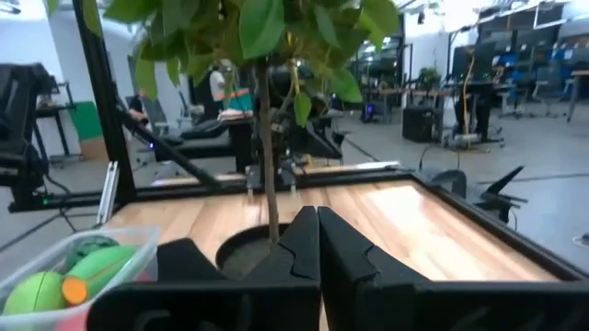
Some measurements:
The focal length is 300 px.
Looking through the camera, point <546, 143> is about 3658 millimetres away.
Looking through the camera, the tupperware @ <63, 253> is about 363 millimetres away.
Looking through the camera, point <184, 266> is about 438 millimetres away.
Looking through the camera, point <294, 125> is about 506 millimetres away.
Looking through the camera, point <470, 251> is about 453 millimetres away.
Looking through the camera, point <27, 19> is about 4050 millimetres away.
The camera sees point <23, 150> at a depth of 691 millimetres.
